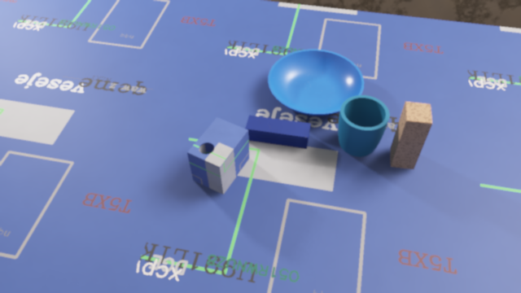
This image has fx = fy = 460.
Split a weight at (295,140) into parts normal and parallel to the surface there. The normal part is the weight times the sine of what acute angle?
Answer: 1°
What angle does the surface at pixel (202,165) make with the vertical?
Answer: 0°
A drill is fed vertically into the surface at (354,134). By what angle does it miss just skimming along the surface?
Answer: 1°
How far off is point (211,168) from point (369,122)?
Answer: 215mm
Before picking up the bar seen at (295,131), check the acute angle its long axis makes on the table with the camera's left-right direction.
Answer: 11°
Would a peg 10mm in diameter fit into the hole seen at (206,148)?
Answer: Yes
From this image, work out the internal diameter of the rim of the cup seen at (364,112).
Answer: 49mm
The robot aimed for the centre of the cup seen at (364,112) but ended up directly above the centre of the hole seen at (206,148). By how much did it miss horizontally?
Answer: 191mm
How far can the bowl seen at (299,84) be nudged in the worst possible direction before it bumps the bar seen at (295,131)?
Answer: 13mm
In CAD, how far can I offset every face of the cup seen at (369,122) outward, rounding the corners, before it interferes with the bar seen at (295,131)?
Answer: 35mm
